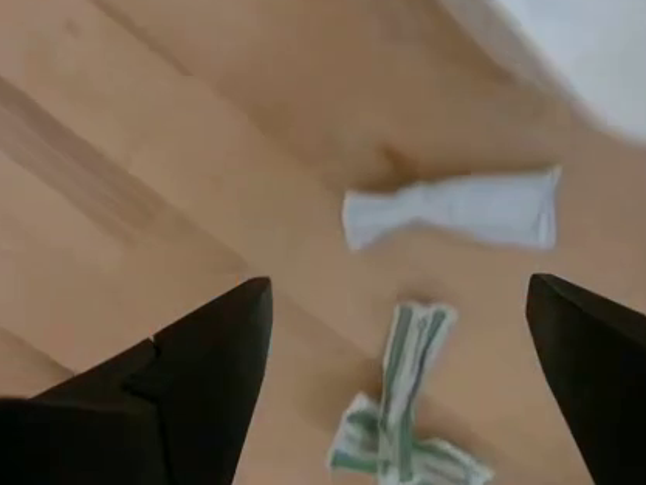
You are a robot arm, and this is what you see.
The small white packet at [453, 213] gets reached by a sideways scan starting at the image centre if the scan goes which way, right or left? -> right
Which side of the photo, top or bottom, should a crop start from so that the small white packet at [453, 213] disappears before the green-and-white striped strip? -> top
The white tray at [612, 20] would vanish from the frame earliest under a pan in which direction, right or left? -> left
